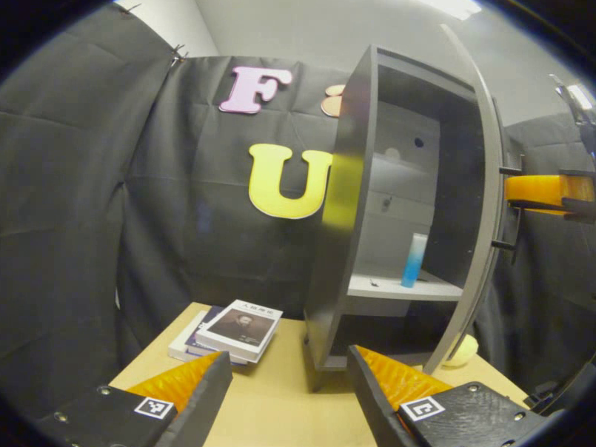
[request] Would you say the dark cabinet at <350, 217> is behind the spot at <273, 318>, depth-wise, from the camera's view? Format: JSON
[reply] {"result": false}
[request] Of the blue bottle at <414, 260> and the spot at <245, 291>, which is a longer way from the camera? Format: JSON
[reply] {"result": "spot at <245, 291>"}
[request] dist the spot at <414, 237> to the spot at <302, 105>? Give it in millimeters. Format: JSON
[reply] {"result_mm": 815}
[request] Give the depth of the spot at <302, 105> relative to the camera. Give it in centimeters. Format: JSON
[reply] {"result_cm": 94.1}
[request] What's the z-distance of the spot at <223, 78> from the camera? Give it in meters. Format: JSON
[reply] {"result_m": 0.872}
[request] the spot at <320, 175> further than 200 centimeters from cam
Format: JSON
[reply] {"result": false}
